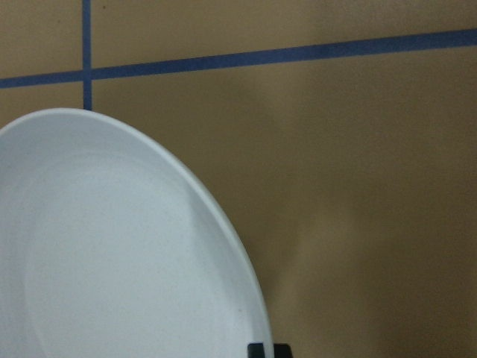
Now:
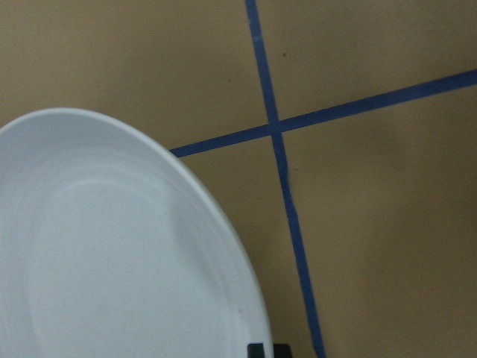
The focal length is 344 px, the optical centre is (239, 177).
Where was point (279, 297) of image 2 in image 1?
hidden
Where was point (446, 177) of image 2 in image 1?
[206, 145]
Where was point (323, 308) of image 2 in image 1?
hidden
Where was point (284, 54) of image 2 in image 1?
[105, 7]
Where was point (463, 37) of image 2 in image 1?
[237, 23]
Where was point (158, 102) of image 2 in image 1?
out of view
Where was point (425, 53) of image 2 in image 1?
[208, 30]
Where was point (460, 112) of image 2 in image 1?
[224, 90]
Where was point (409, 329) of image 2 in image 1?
hidden
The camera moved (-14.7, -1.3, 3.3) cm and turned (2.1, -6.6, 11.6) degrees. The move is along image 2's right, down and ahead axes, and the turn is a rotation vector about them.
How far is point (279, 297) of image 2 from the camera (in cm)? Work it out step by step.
Same point in image 1: hidden, so can't triangulate
Depth by eye ≈ 31.3 cm
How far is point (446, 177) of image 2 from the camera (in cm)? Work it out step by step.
Same point in image 1: (206, 145)
Lens distortion: small
Without the rotation = (206, 145) rotated by (-2.1, 6.6, -11.6) degrees = (241, 161)
Parallax in x = 241 − 446 = -205 px
Pixels from centre = 241 − 239 = 2 px
Depth = (focal length × move right − pixels from centre × move ahead) ÷ parallax = (344 × (-14.7) − 2 × 3.3) ÷ (-205) = (-5056.8 − 6.6) ÷ (-205) = -5063.4 ÷ (-205) = 24.7 cm
